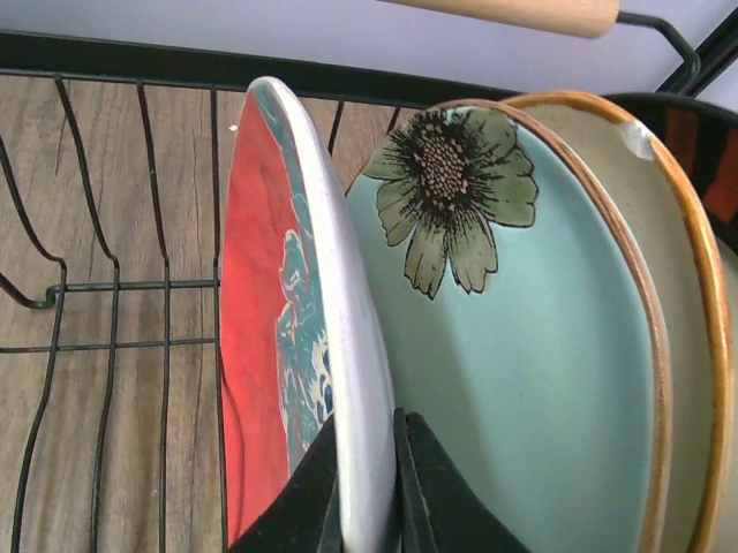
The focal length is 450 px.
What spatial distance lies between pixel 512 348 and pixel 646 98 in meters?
0.090

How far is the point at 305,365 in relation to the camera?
0.158 m

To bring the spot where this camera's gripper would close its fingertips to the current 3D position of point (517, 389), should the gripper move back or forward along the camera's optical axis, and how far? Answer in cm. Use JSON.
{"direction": "forward", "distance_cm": 4.5}

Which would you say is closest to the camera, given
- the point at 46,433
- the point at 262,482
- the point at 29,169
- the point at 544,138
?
the point at 544,138

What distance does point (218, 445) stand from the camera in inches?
9.55

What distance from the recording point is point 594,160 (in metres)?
0.125

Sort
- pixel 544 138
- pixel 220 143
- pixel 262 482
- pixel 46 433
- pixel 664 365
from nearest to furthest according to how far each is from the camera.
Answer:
pixel 664 365 < pixel 544 138 < pixel 262 482 < pixel 46 433 < pixel 220 143

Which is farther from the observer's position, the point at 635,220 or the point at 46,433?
the point at 46,433

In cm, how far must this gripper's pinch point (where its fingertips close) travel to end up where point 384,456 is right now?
2.2

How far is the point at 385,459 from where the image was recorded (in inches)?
2.92

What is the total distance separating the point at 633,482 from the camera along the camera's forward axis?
0.327ft

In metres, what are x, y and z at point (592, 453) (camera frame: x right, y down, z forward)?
(0.057, 0.045, 0.112)

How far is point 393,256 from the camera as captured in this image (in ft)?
0.693

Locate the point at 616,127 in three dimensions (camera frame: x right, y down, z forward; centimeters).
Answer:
(7.0, -4.2, 12.4)

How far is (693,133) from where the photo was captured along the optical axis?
0.432 feet

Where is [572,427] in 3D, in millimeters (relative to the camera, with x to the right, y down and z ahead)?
(55, 41, 120)

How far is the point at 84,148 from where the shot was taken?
1.026 feet

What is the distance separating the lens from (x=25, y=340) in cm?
24.3

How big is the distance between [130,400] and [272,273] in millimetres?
127

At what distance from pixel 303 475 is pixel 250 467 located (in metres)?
0.169

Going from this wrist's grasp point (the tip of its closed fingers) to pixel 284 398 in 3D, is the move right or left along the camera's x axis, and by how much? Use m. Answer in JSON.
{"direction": "left", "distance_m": 0.035}

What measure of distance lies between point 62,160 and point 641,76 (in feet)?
1.984

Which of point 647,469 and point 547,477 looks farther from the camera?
point 547,477

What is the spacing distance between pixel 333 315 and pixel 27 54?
15.4cm

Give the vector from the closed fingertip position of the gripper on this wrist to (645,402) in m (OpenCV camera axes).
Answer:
(0.060, -0.006, 0.003)

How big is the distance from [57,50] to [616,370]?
0.197 metres

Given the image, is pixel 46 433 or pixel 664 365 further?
pixel 46 433
